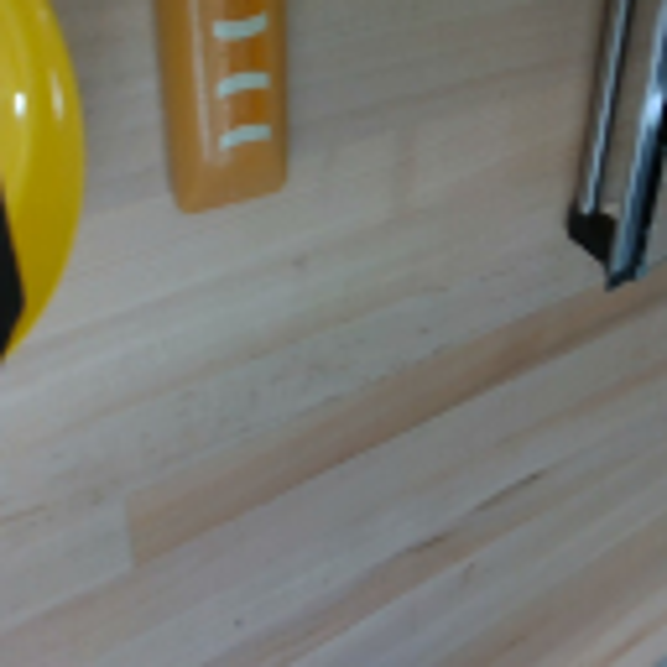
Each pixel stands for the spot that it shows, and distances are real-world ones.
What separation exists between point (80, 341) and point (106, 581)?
0.105m

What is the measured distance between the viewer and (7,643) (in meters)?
0.318

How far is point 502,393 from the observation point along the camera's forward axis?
422mm

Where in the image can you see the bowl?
(33,158)

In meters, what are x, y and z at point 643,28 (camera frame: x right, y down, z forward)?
(0.177, -0.130, 0.371)

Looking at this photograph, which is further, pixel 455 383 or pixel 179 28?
pixel 455 383

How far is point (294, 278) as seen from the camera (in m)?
0.319

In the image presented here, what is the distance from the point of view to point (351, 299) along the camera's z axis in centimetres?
33.9

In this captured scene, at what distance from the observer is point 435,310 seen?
0.369 metres

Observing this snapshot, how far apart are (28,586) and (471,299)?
0.852 feet

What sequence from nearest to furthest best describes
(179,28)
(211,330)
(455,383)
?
(179,28) < (211,330) < (455,383)

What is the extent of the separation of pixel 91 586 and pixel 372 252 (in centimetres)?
19.1

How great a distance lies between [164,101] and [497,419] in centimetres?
26.9

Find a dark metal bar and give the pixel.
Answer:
[617,143]

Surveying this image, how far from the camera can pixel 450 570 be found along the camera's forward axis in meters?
0.465

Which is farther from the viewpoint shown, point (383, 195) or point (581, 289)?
point (581, 289)

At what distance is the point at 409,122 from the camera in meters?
0.318

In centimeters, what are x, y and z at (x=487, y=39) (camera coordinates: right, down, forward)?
(7.6, -10.9, 32.3)

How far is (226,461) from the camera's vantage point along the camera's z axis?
34.0cm
